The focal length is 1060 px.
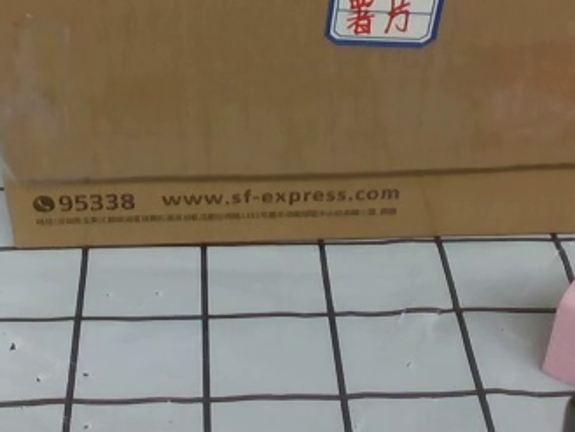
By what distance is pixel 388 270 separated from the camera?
1.379ft

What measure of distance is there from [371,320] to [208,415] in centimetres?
7.5

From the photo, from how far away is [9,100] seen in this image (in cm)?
36.5

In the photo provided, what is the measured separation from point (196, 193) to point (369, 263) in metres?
0.075

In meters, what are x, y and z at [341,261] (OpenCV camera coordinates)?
(0.021, 0.018, 0.421)

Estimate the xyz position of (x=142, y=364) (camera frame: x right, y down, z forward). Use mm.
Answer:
(-52, 53, 375)

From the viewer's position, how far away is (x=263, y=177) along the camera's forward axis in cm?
40.1

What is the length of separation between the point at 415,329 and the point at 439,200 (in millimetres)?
53

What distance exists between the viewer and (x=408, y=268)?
42.2cm

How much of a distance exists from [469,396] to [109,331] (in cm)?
13.1

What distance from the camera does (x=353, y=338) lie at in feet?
1.282

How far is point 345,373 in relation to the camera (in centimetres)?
37.9

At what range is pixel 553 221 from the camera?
1.419 feet

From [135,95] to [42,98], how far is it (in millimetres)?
32

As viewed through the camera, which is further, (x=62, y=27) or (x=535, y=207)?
(x=535, y=207)

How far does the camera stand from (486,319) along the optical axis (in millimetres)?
405

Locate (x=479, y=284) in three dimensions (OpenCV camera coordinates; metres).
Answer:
(0.075, 0.027, 0.420)

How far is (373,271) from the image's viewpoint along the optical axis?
1.373 ft

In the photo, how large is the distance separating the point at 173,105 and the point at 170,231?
6.3 cm
